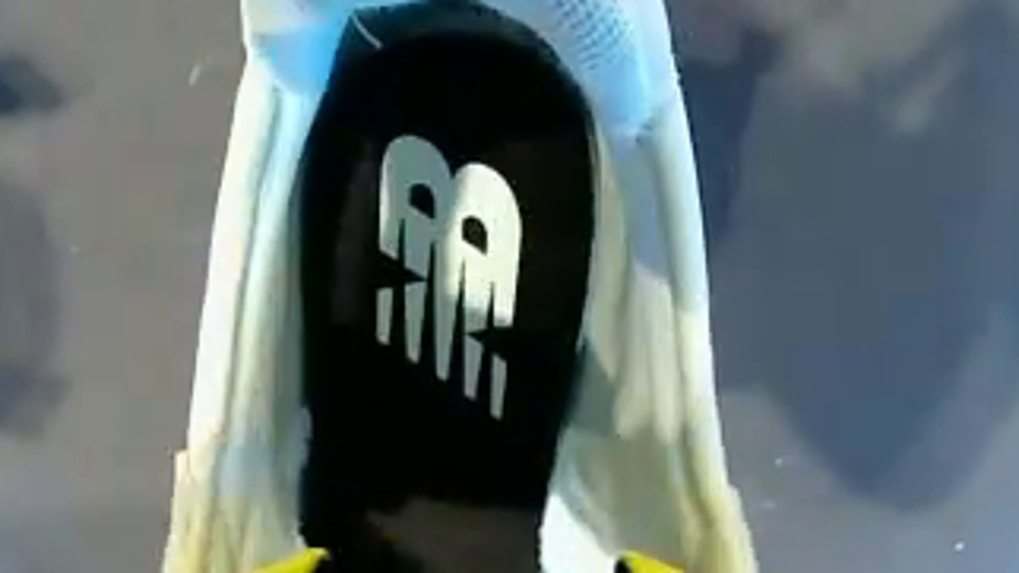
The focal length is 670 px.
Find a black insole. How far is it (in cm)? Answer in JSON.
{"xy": [447, 159], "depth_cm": 12.9}
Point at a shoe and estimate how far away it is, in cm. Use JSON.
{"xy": [454, 375], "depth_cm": 14.2}
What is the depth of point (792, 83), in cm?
16.4
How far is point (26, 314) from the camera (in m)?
0.180
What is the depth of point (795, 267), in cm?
17.6
